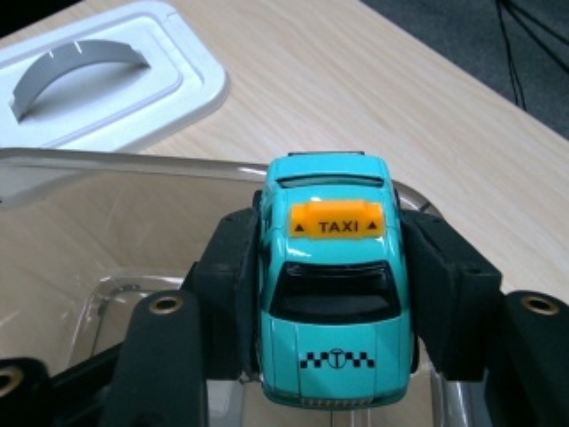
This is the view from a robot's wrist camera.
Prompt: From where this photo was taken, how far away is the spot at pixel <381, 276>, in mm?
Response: ~83 mm

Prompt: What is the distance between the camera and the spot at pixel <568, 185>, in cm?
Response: ~33.1 cm

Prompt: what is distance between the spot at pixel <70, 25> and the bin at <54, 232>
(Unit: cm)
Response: ~26.7 cm

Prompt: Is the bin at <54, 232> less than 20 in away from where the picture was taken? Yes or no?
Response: yes

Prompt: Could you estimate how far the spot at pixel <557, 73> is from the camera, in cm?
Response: ~127.9 cm

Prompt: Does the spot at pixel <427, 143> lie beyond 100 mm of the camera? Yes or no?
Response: yes

